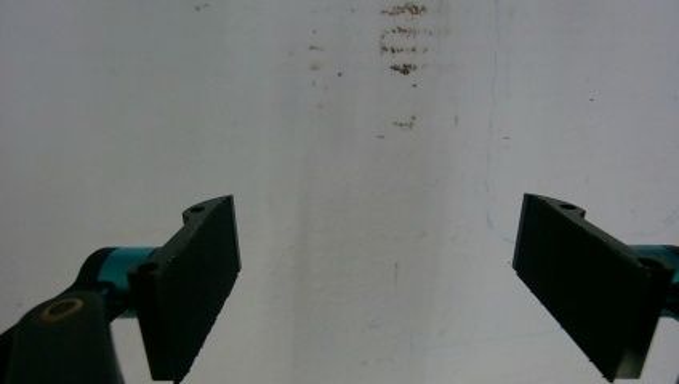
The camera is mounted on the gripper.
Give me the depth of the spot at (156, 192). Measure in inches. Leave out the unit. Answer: 7.7
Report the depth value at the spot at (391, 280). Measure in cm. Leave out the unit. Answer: 23.0
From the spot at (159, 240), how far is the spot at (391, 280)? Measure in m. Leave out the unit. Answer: 0.144
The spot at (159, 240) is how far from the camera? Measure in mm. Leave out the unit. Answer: 199
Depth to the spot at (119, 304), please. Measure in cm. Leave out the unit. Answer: 6.7
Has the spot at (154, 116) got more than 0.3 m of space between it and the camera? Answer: Nope.
